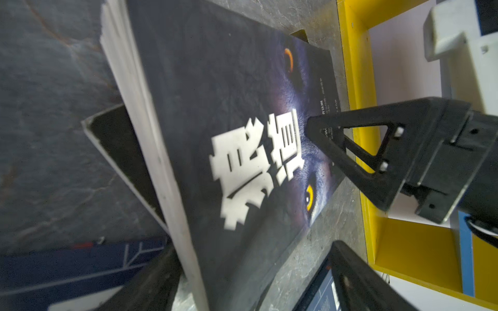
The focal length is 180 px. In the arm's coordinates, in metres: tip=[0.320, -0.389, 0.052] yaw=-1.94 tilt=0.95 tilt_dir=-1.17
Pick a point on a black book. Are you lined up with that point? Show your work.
Black book: pixel (242, 94)
Spot straight below the gripper: (250, 254)
Error right in the picture ≈ -0.009 m
Error up in the picture ≈ 0.080 m
Picture right, in the arm's axes = (cos(yaw), sin(yaw)) = (cos(-1.94), sin(-1.94)) = (-0.361, -0.933)
Picture up, in the arm's axes = (-sin(yaw), cos(yaw)) = (0.933, -0.361)
Move = error right · picture right + error up · picture up = -0.009 · (-0.361, -0.933) + 0.080 · (0.933, -0.361) = (0.078, -0.020) m
New position = tip + move = (0.320, -0.389) + (0.078, -0.020) = (0.398, -0.409) m
Distance to move = √(0.078² + (-0.020)²) = 0.081 m
Lined up (within 0.02 m)? 0.081 ≥ 0.02, so no
